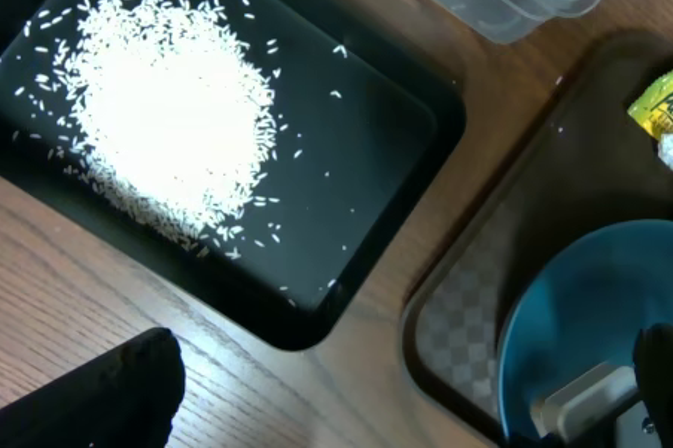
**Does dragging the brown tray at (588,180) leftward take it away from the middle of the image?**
no

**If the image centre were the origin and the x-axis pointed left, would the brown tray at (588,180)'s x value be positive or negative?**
negative

